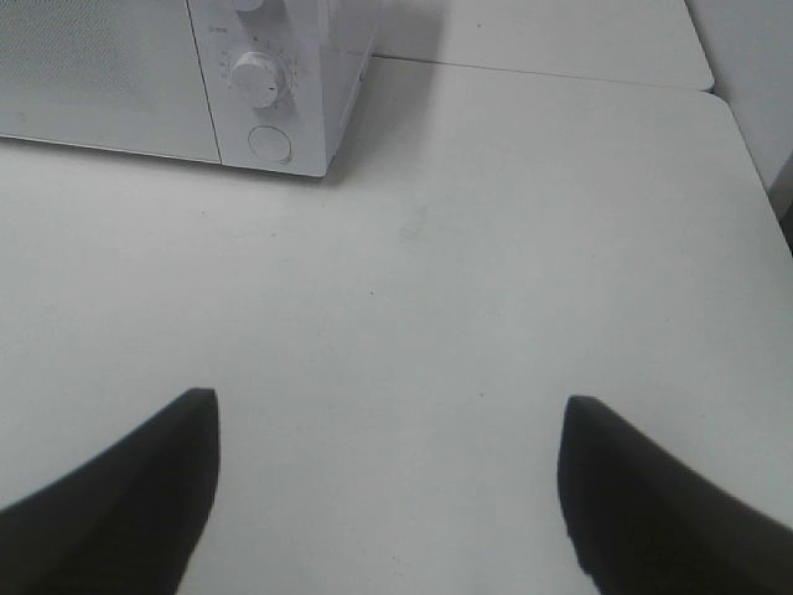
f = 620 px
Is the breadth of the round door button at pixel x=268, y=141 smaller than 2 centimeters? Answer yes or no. no
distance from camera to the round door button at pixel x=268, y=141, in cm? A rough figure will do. 51 centimeters
